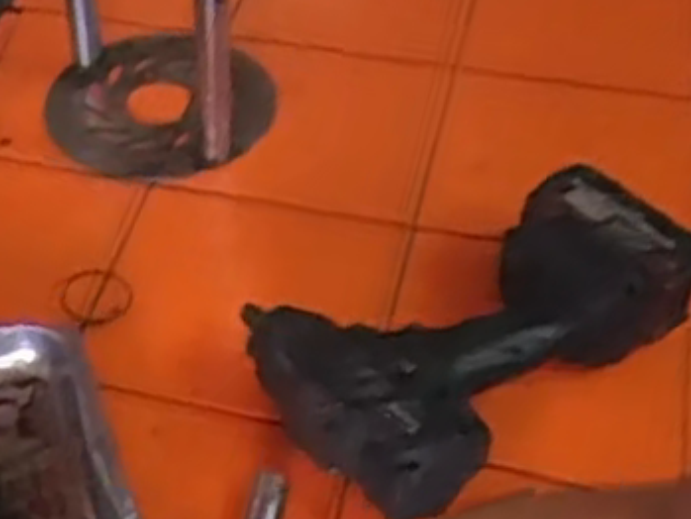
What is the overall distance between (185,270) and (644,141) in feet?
1.469

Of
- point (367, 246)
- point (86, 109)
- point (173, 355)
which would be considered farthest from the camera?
point (86, 109)

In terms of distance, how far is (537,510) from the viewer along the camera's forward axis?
0.364 meters

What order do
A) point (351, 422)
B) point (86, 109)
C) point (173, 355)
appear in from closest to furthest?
point (351, 422) < point (173, 355) < point (86, 109)

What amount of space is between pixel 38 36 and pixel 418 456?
601 millimetres

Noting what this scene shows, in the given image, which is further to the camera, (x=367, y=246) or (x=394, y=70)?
(x=394, y=70)

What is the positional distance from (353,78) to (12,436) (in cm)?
45.7

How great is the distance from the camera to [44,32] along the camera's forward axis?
116.6cm

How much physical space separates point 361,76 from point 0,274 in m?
0.347

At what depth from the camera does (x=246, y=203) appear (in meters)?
1.016

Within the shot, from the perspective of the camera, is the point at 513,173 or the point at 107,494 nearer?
the point at 107,494

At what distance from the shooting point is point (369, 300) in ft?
3.363

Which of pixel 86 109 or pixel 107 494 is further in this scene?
pixel 86 109

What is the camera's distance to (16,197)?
3.494 feet

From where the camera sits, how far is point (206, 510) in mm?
815

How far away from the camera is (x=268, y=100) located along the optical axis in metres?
1.203

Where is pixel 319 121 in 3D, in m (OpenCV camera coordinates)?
(-0.023, -0.119, 1.158)

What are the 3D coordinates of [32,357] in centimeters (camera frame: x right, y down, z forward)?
(-20.2, 6.3, 84.8)

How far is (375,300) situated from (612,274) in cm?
20.5

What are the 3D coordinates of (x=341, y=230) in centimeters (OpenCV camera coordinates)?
(-0.3, -2.1, 97.0)

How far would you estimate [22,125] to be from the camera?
1.066 meters

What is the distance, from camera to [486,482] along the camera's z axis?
822 millimetres

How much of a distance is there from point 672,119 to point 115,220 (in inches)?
18.81
